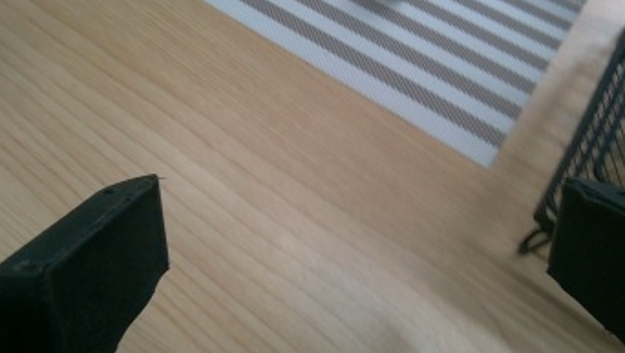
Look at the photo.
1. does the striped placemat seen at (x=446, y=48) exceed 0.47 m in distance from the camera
No
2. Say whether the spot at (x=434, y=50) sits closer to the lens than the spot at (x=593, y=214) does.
No
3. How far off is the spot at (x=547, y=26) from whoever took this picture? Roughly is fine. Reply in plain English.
Close to 0.25 m.
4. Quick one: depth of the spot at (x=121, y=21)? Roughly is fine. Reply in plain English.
Its depth is about 0.23 m.
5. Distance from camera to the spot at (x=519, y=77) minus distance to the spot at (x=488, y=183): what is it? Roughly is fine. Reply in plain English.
My estimate is 0.03 m.
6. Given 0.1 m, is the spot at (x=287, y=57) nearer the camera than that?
No
